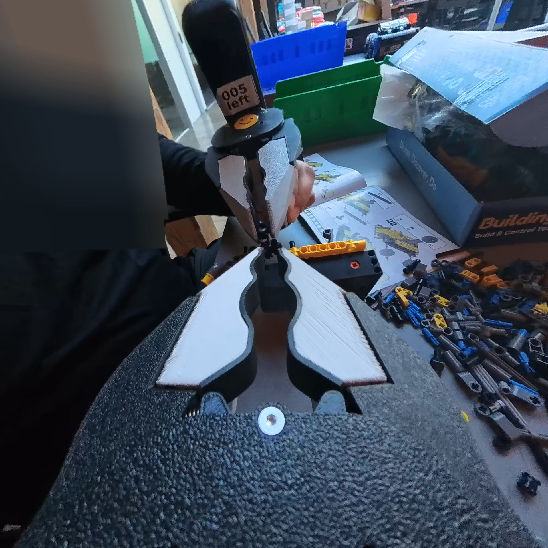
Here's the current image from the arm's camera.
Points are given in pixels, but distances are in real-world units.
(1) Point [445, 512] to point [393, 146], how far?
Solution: 50.7 centimeters.
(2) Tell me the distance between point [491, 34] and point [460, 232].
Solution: 41.4 centimeters.
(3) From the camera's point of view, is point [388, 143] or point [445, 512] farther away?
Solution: Point [388, 143].
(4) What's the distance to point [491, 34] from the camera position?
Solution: 38.5 centimeters.
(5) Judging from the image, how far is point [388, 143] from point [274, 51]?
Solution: 50.6 centimeters.
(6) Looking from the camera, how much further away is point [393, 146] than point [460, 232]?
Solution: 17.3 centimeters.
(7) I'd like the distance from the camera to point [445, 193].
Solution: 27.1 centimeters.
